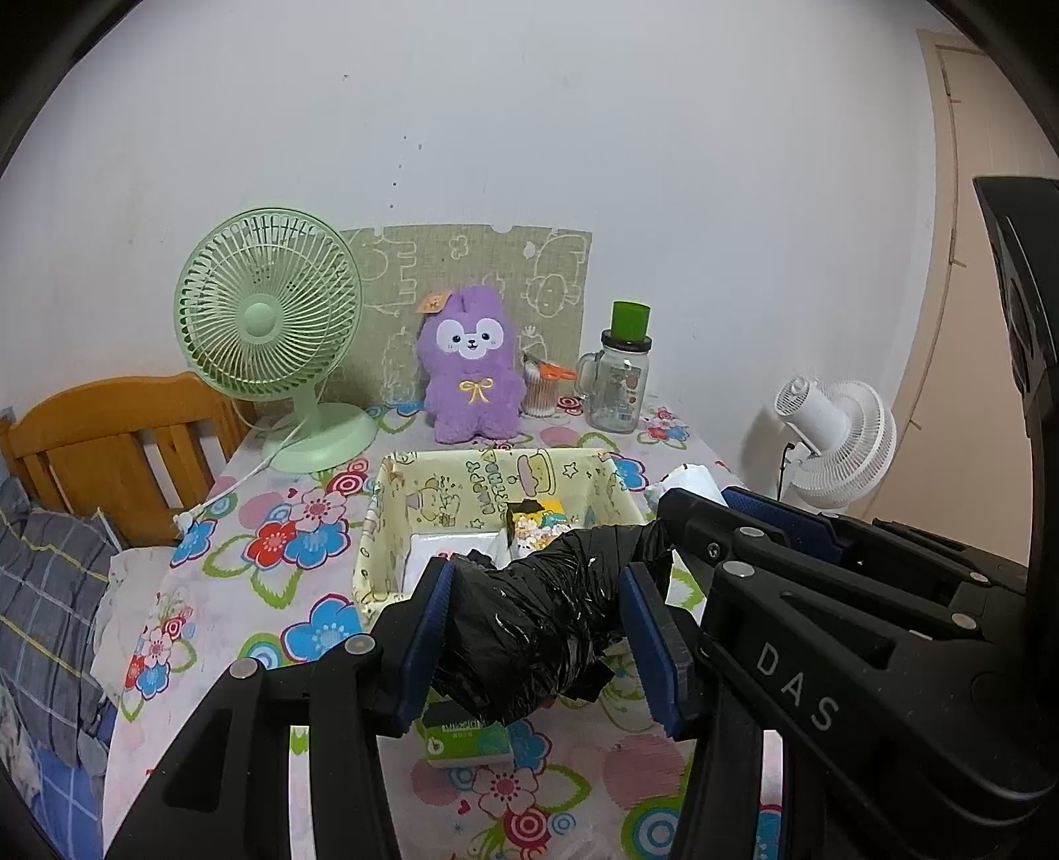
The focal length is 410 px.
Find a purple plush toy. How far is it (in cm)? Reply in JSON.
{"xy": [470, 371], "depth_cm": 51.4}
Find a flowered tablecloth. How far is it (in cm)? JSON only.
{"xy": [265, 596], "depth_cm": 29.8}
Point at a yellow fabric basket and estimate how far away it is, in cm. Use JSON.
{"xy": [391, 516], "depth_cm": 30.4}
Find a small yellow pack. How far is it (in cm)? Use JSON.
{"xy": [537, 523], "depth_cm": 33.1}
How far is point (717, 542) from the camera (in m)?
0.100
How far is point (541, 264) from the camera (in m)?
0.567
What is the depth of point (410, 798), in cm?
18.1
